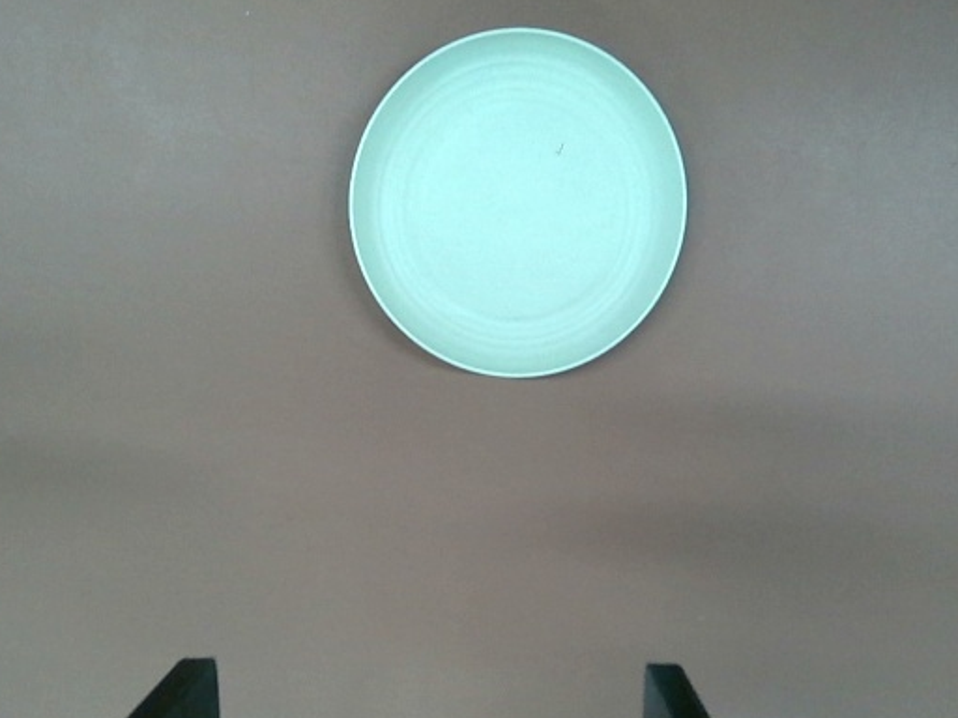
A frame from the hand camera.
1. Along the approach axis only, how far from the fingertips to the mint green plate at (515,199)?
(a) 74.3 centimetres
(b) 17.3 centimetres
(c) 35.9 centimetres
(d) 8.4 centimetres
c
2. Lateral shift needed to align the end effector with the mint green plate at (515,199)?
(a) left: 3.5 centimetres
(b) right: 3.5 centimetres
b
